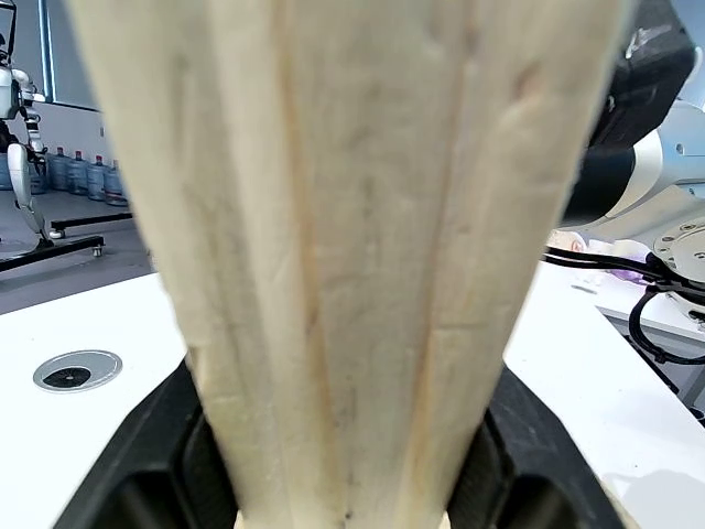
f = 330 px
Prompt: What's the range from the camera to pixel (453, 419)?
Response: 55 millimetres

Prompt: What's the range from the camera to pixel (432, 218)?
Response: 41 millimetres

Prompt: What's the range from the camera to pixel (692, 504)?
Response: 266 millimetres

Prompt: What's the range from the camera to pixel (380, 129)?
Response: 37 millimetres

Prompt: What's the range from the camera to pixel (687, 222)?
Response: 193 millimetres

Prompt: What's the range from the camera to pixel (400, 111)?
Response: 37 millimetres

